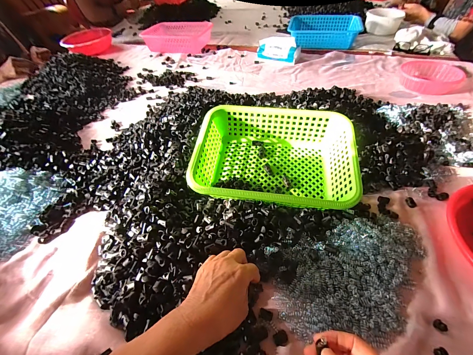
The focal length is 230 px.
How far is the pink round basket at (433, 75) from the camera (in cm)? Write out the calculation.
Edge pixels: (399, 77), (466, 77)
Actual span ≈ 22.1 cm
Apparent span = 466 - 399 = 67 px
Distance = focal length * actual span / apparent span = 230 * 22.1 / 67 = 75.9 cm
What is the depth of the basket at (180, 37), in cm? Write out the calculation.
Edge pixels: (139, 35), (210, 35)
Actual span ≈ 35.2 cm
Apparent span = 210 - 139 = 71 px
Distance = focal length * actual span / apparent span = 230 * 35.2 / 71 = 114.0 cm
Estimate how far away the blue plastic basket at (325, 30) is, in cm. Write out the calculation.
Edge pixels: (287, 29), (363, 29)
Actual span ≈ 34.9 cm
Apparent span = 363 - 287 = 76 px
Distance = focal length * actual span / apparent span = 230 * 34.9 / 76 = 105.6 cm
